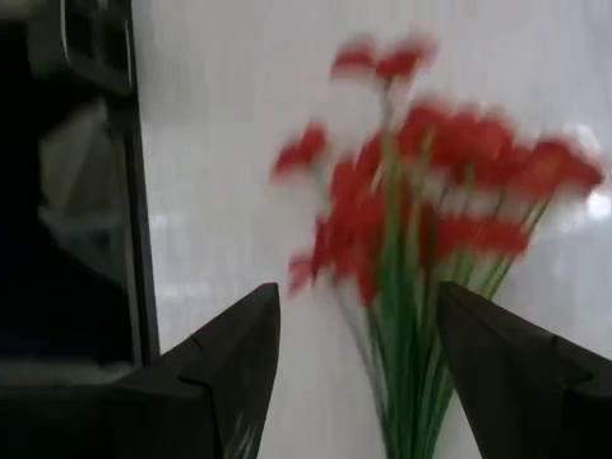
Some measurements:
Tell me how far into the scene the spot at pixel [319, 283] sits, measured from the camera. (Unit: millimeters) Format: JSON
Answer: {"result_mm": 214}
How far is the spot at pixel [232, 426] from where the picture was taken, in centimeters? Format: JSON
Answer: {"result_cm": 6.8}
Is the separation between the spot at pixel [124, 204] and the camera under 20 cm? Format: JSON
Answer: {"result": false}
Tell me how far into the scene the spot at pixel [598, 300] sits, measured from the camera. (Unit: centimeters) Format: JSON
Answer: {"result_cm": 17.0}
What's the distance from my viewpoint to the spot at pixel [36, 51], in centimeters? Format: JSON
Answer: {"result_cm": 22.0}
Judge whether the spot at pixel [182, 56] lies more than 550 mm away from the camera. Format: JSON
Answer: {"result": false}
